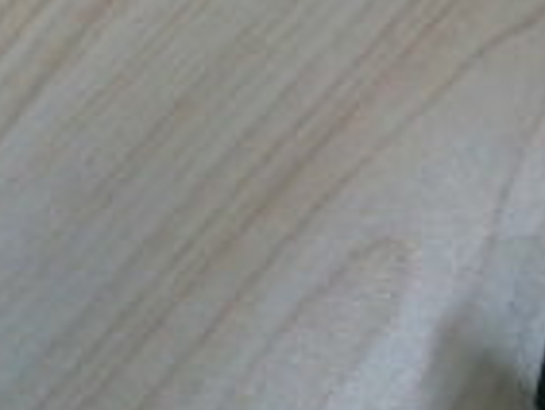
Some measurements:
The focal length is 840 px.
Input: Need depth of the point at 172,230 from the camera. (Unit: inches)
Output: Relative to the camera, the point at 172,230 sits at a depth of 4.2 inches.
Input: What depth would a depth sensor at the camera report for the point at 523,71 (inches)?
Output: Along the camera's viewing axis, the point at 523,71 is 5.1 inches out.
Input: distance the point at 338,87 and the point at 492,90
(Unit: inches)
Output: The distance of the point at 338,87 from the point at 492,90 is about 0.8 inches.
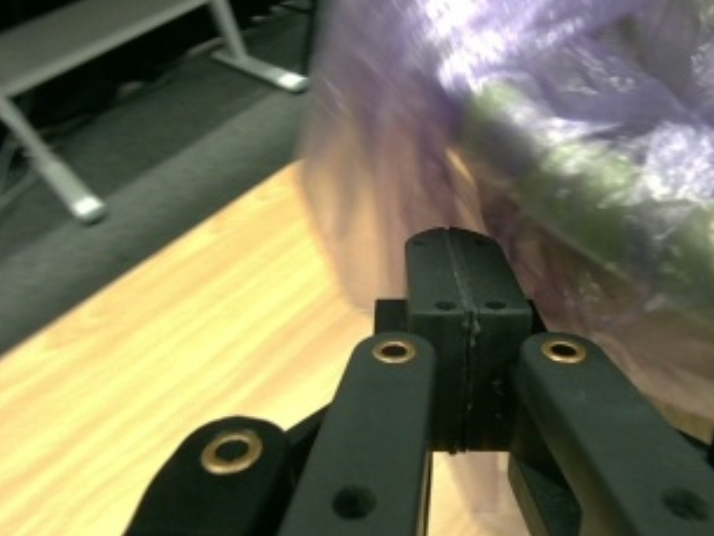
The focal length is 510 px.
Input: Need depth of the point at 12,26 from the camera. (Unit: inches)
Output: Relative to the camera, the point at 12,26 sits at a depth of 61.7 inches.
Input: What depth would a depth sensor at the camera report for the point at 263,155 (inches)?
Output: Along the camera's viewing axis, the point at 263,155 is 60.9 inches out.
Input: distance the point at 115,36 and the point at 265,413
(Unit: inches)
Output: The distance of the point at 115,36 from the point at 265,413 is about 68.5 inches.
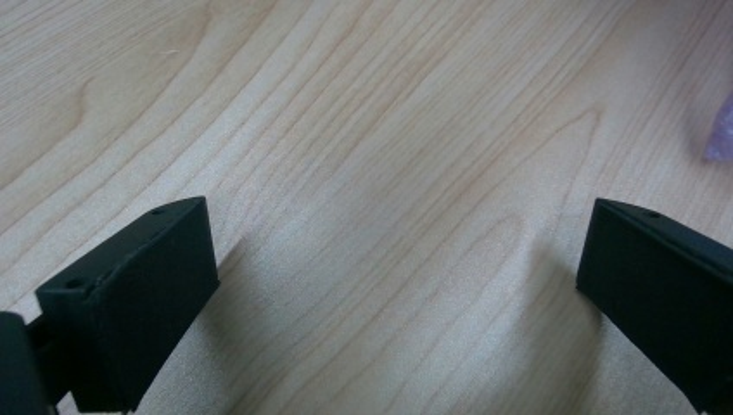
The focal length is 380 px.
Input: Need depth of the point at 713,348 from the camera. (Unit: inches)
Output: Relative to the camera, the point at 713,348 sits at a depth of 2.3 inches.
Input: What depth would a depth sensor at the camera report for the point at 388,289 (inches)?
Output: Along the camera's viewing axis, the point at 388,289 is 3.8 inches out.
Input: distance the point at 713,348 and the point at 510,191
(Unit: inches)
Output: The distance of the point at 713,348 from the point at 510,191 is about 2.3 inches.
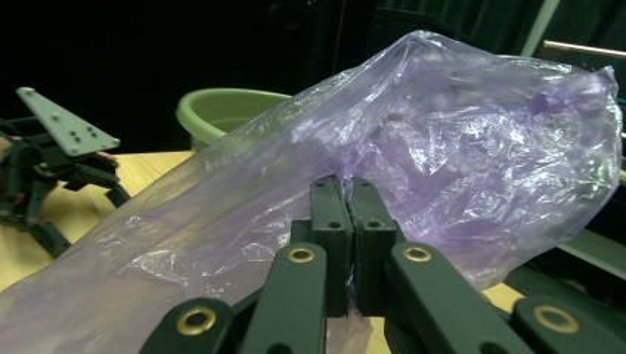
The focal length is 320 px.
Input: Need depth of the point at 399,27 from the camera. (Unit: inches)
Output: Relative to the camera, the point at 399,27 sits at a depth of 59.1 inches.
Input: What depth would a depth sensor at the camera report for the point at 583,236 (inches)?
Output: Along the camera's viewing axis, the point at 583,236 is 62.7 inches out.
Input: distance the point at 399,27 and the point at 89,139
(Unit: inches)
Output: The distance of the point at 399,27 from the point at 89,139 is about 58.3 inches.
